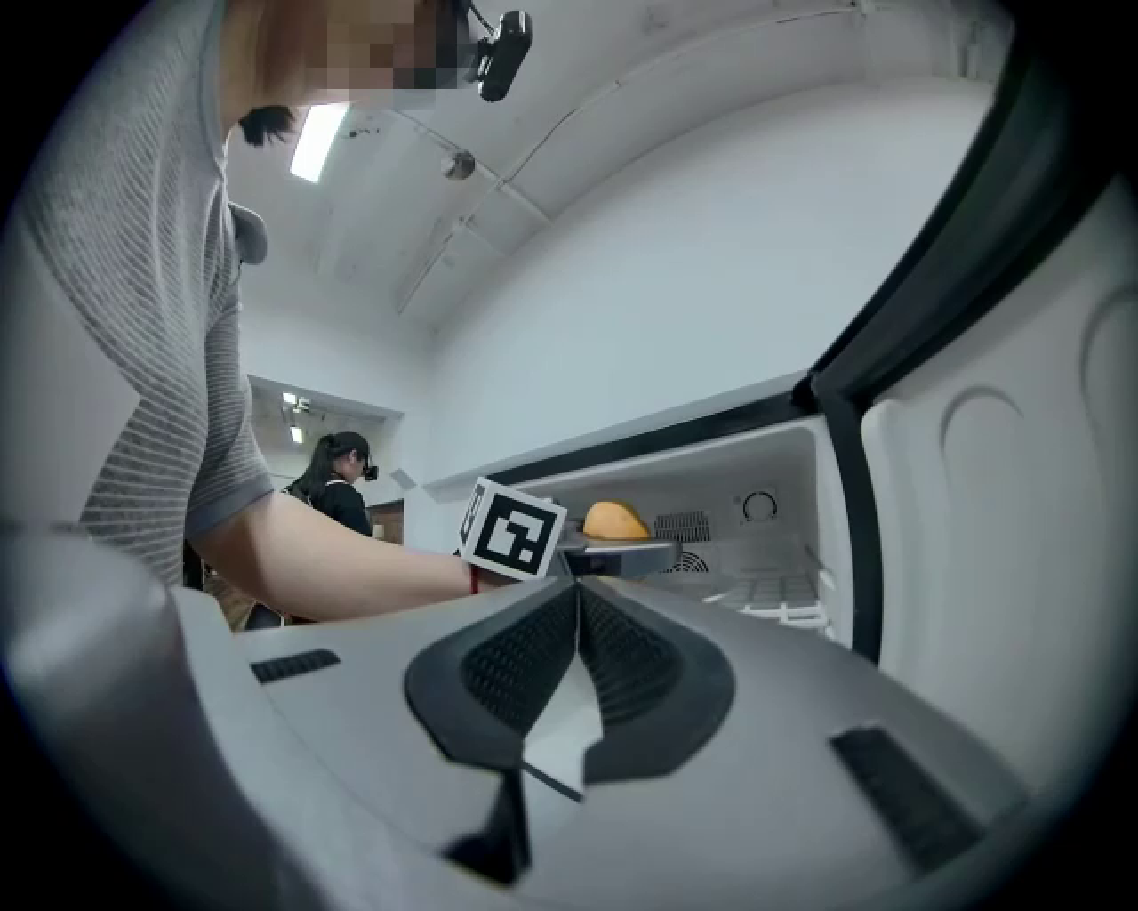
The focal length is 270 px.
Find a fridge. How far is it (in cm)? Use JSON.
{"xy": [763, 518], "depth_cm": 32.3}
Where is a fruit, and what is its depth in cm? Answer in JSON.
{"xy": [616, 522], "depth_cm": 26.1}
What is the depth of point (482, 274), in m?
2.002
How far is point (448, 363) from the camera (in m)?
2.149
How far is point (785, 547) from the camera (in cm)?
29.5
